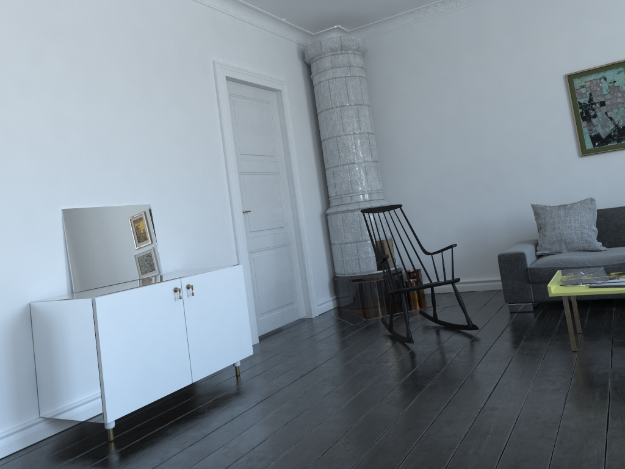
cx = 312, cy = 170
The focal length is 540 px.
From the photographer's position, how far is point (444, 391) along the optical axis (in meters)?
2.77

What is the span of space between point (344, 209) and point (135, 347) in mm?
3124

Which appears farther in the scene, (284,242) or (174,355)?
(284,242)

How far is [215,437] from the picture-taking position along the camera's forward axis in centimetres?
259

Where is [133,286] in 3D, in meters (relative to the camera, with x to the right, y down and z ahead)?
(-1.89, 1.23, 5.70)

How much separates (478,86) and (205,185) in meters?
3.08

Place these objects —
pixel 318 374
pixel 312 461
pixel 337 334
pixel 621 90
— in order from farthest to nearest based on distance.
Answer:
1. pixel 621 90
2. pixel 337 334
3. pixel 318 374
4. pixel 312 461

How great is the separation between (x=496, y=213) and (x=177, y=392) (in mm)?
3617

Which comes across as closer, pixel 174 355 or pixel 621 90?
pixel 174 355

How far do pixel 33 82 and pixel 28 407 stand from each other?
1.83 meters

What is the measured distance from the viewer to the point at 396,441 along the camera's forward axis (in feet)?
7.42

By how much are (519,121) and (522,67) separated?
0.55 metres

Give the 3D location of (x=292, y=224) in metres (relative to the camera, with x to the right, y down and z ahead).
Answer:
(-0.21, 0.55, 5.50)

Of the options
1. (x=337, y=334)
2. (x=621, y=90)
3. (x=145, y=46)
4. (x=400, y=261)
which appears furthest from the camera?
(x=400, y=261)

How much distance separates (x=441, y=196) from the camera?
230 inches

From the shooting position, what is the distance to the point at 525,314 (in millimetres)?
4265

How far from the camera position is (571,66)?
17.1 ft

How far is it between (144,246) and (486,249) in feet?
11.6

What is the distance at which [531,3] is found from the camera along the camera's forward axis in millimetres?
5408

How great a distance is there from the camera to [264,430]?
259 cm

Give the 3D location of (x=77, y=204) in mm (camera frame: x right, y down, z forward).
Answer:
(-1459, 210, 3334)

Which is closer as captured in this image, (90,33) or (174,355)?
(174,355)

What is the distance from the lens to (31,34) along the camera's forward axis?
128 inches
